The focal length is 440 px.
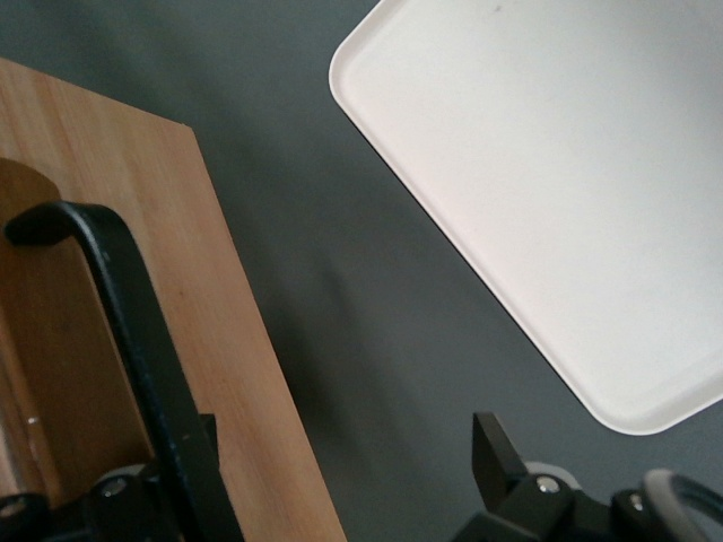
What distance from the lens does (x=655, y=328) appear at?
1.020 ft

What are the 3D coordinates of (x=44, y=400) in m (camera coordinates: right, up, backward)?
(-0.089, -0.036, -0.120)

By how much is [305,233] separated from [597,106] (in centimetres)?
25.3

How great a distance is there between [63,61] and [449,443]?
0.56m

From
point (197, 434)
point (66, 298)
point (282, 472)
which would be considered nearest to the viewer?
point (197, 434)

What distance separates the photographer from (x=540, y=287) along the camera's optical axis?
0.33 m

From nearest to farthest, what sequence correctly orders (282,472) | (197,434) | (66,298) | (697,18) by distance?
(197,434) < (66,298) < (282,472) < (697,18)

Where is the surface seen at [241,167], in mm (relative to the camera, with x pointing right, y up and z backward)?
(-120, 99, -413)

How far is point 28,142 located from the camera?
14.8 centimetres

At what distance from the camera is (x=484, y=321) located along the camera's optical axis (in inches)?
13.79

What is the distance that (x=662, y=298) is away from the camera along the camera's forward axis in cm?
30.8

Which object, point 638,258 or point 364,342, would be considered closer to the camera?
point 638,258

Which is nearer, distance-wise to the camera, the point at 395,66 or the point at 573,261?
the point at 573,261

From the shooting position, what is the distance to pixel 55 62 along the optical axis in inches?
18.87

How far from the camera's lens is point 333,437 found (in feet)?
1.32

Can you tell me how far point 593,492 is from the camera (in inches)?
13.07

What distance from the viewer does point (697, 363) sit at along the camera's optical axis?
304 mm

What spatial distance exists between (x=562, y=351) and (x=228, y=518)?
29.0cm

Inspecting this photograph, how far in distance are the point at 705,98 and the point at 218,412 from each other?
0.36 meters

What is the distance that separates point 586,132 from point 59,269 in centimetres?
33.1

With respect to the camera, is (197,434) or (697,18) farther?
(697,18)

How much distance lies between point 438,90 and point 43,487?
342mm

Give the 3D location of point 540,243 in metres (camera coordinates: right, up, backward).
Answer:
(0.133, 0.021, -0.332)
